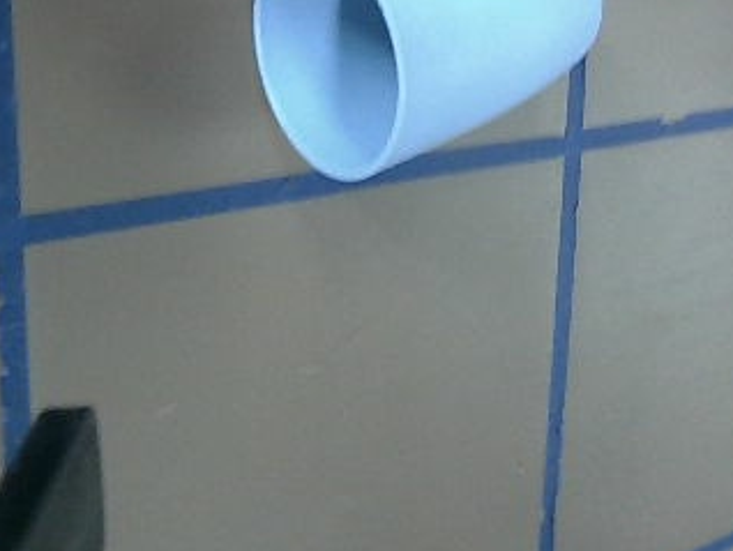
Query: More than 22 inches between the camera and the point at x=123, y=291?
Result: No.
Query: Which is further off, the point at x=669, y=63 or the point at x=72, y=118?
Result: The point at x=669, y=63.
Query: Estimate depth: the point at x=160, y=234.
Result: 14.4 inches.
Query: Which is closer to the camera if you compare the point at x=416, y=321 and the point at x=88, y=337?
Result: The point at x=88, y=337.
